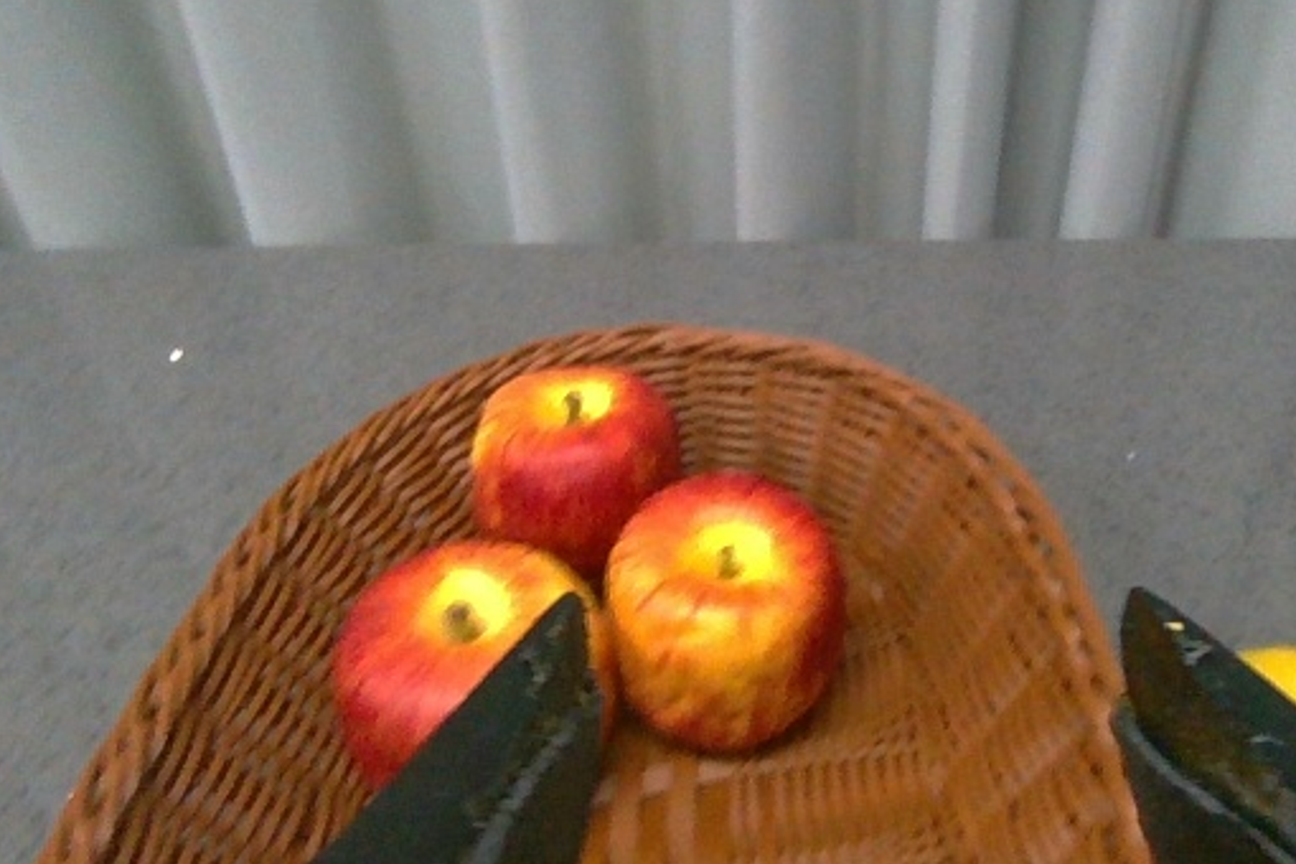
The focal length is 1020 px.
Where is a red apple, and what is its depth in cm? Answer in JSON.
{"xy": [725, 585], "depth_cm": 26.2}
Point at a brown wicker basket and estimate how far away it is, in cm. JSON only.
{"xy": [938, 832], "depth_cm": 26.8}
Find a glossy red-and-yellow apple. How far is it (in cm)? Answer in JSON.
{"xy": [573, 451], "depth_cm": 30.1}
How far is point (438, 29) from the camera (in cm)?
56.4
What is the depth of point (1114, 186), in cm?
57.3
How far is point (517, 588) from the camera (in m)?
0.260
